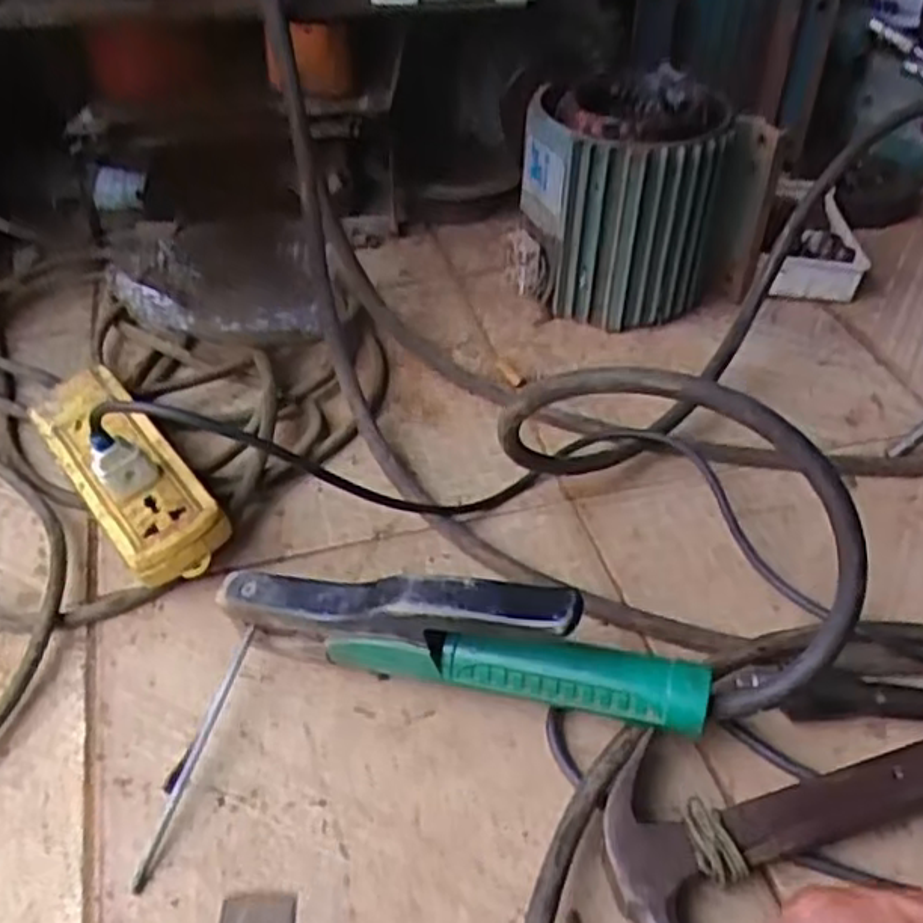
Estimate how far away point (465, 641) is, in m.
0.46
